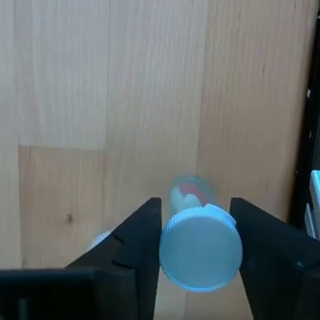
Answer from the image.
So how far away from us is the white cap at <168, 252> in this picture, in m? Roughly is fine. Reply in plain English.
In this image, the depth of the white cap at <168, 252> is roughly 0.09 m.
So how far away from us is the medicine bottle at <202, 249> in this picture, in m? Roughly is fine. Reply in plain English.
In this image, the depth of the medicine bottle at <202, 249> is roughly 0.09 m.
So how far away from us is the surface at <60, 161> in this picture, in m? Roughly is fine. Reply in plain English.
In this image, the depth of the surface at <60, 161> is roughly 0.16 m.
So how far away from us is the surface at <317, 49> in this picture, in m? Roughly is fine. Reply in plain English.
In this image, the depth of the surface at <317, 49> is roughly 0.14 m.
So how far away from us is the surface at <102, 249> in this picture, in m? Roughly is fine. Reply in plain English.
In this image, the depth of the surface at <102, 249> is roughly 0.07 m.
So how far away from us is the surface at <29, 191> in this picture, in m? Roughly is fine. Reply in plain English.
In this image, the depth of the surface at <29, 191> is roughly 0.16 m.
